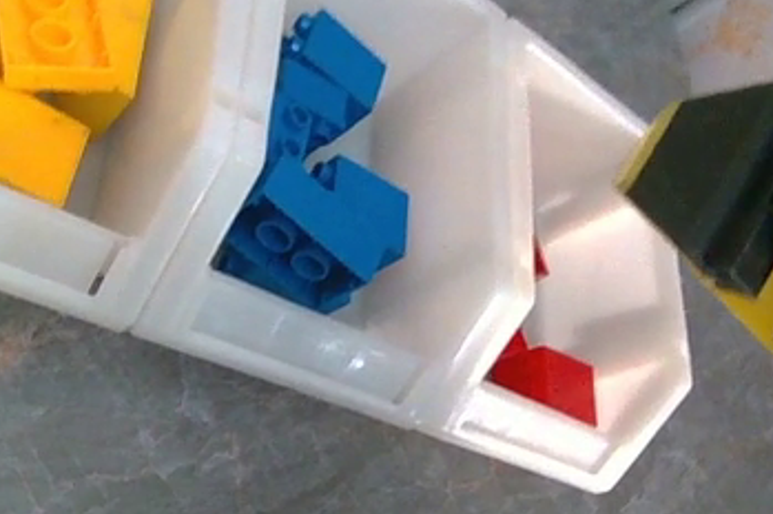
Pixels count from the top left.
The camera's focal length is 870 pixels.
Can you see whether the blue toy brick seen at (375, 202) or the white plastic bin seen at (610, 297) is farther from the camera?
the white plastic bin
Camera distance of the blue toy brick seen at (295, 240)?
The depth is 0.296m.
